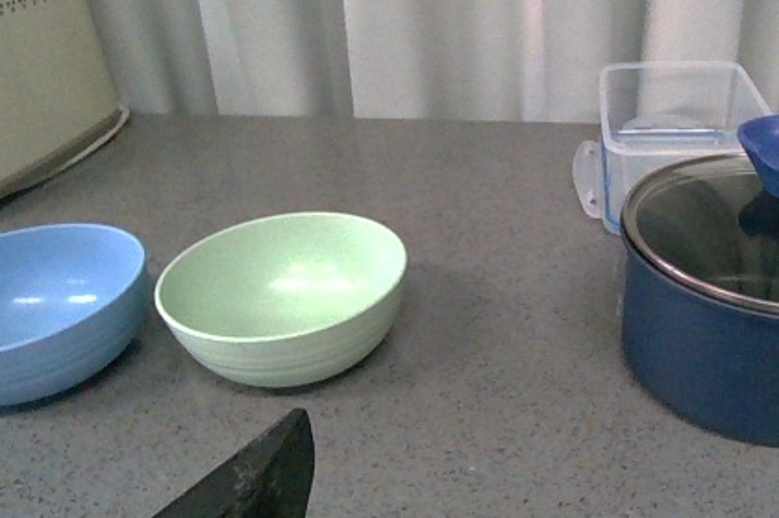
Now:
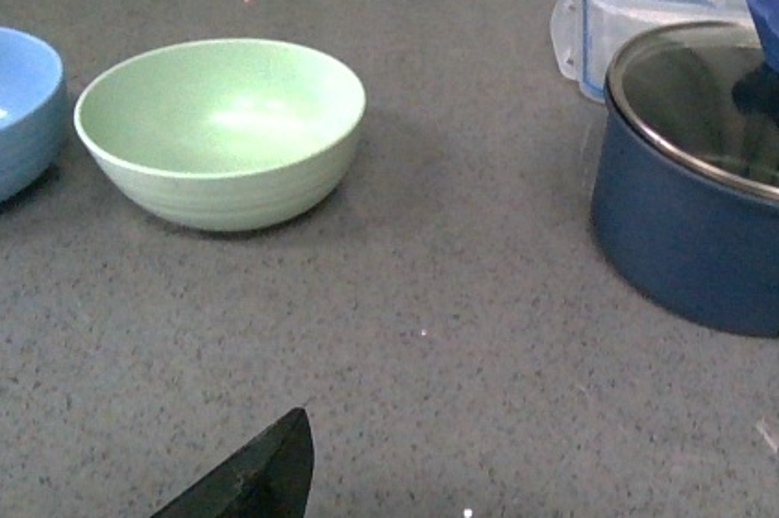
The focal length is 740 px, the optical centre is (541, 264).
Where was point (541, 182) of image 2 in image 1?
[574, 316]
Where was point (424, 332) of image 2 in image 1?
[472, 467]
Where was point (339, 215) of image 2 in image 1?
[388, 363]
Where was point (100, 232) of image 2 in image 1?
[175, 397]
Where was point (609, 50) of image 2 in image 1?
[626, 189]
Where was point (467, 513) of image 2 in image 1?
out of view
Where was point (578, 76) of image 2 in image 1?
[601, 214]
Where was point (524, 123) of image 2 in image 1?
[555, 262]
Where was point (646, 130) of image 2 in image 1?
[660, 262]
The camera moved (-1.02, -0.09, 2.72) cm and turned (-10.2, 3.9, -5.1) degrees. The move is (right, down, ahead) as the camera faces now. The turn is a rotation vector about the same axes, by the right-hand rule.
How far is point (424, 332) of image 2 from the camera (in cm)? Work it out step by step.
Match in image 1: (472, 467)
Lens distortion: small
With the camera's turn undone = (472, 467) rotated by (10.2, -3.9, 5.1) degrees = (412, 323)
Parallax in x = 412 - 424 = -12 px
Pixels from centre = 412 - 541 = -129 px
Depth = (focal length * move right - pixels from centre * move ahead) / parallax = (740 * (-1.02) - (-129) * 2.72) / (-12) = (-754.8 - (-350.88)) / (-12) = -403.92 / (-12) = 33.7 cm
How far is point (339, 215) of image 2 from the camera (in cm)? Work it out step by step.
Match in image 1: (388, 363)
Lens distortion: small
With the camera's turn undone = (388, 363) rotated by (10.2, -3.9, 5.1) degrees = (333, 215)
Parallax in x = 333 - 339 = -6 px, too small to triangulate
Depth by eye ≈ 39.1 cm
